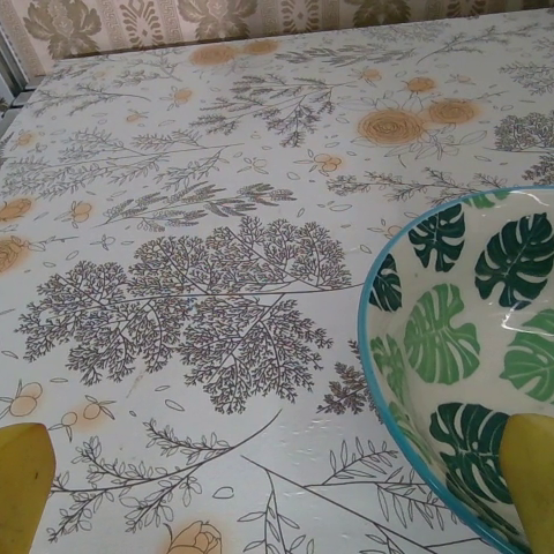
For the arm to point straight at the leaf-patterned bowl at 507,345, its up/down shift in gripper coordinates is 0.022 m down.
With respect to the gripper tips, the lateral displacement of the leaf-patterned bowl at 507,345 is 0.085 m to the right.
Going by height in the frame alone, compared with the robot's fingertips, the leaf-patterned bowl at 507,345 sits higher.
